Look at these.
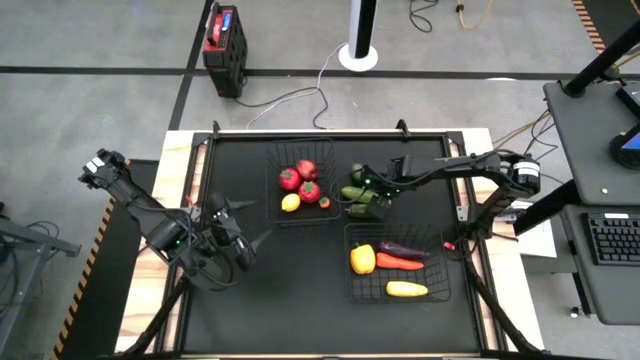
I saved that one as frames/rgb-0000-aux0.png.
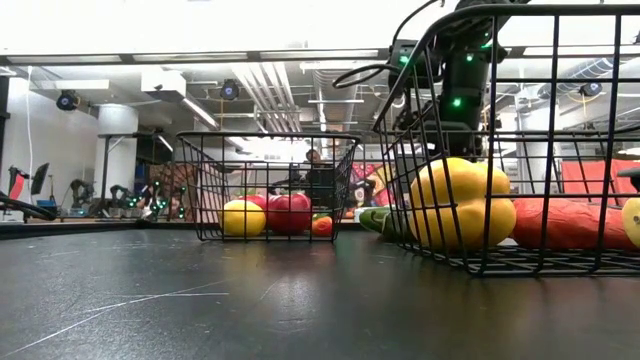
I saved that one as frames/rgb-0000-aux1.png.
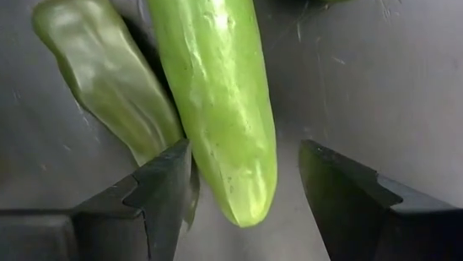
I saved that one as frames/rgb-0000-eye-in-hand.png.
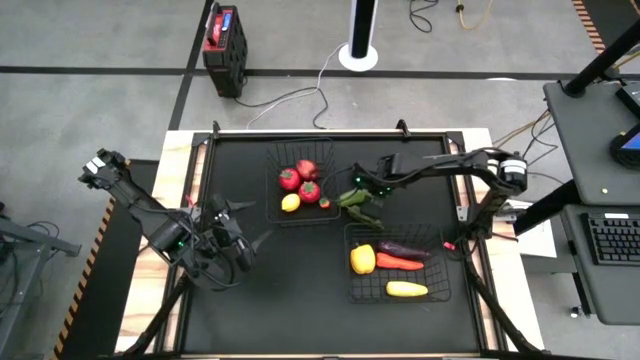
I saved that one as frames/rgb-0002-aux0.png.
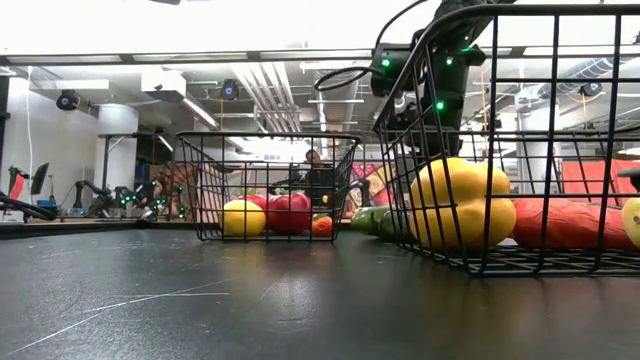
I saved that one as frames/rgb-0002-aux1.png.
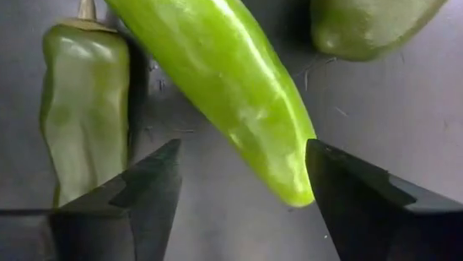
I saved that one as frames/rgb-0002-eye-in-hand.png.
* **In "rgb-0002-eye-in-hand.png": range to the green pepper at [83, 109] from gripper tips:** 7.6 cm
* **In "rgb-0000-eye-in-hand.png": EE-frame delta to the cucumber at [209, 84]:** left 1.8 cm, up 2.2 cm and forward 2.4 cm
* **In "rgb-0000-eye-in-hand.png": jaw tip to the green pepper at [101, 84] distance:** 7.4 cm
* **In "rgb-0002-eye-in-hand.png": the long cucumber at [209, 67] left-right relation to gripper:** left
